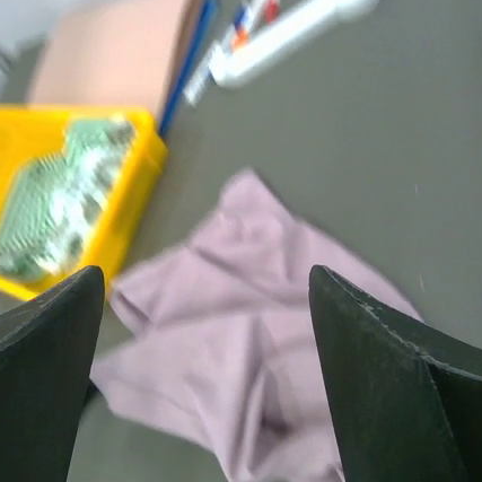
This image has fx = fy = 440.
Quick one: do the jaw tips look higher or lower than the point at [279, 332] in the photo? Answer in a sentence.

In the photo, the jaw tips appear higher than the point at [279, 332].

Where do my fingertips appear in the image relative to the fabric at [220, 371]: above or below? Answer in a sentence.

In the image, the fingertips are above the fabric at [220, 371].

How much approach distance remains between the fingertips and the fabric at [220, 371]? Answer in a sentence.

The fingertips would come level with the fabric at [220, 371] after a forward move of 4.8 centimetres.

